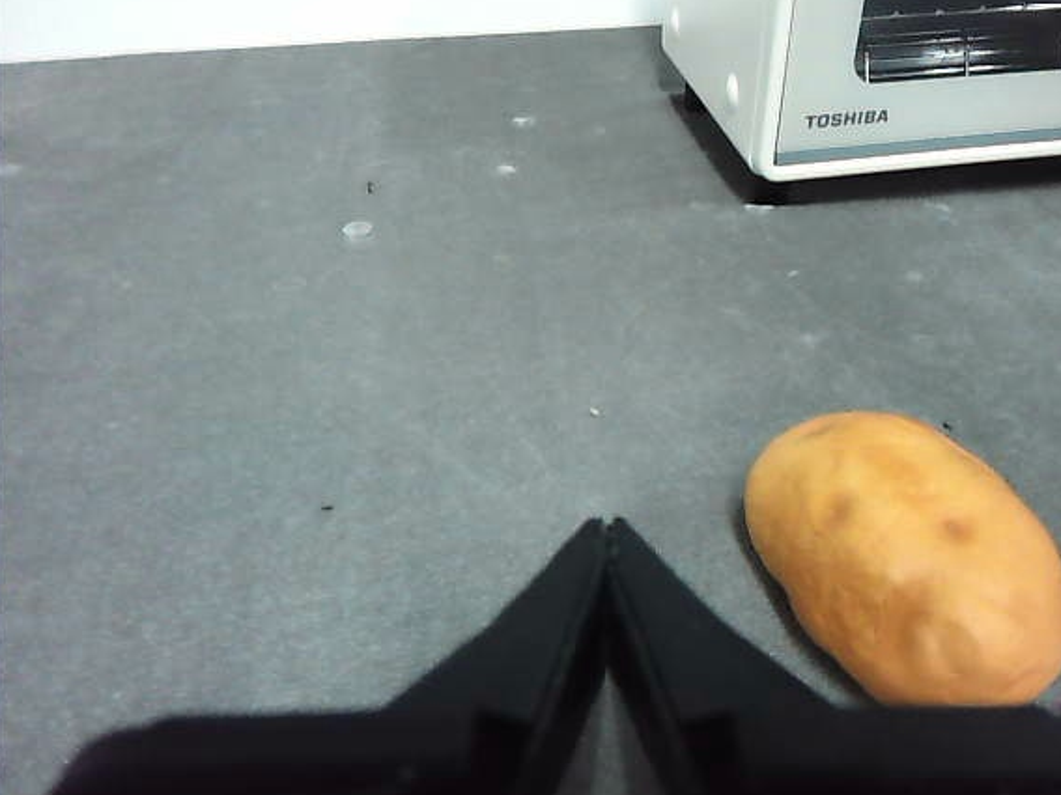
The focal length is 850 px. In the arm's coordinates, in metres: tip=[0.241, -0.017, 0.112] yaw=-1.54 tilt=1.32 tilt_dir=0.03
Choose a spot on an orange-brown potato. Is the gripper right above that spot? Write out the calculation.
Orange-brown potato: pixel (912, 557)
Going straight down, the gripper lands: below the image
Offset right in the image: about 0.070 m
Offset up in the image: about 0.052 m
Image right, in the arm's axes = (cos(yaw), sin(yaw)) = (cos(-1.54), sin(-1.54)) = (0.031, -1.000)
Image up, in the arm's axes = (-sin(yaw), cos(yaw)) = (1.000, 0.031)
Move = offset right * image right + offset up * image up = 0.070 * (0.031, -1.000) + 0.052 * (1.000, 0.031) = (0.054, -0.068) m
Goal = tip + move = (0.241, -0.017) + (0.054, -0.068) = (0.295, -0.085) m
Length of the move = sqrt(0.054^2 + (-0.068)^2) = 0.087 m
Lined up (within 0.02 m)? 0.087 >= 0.02, so no
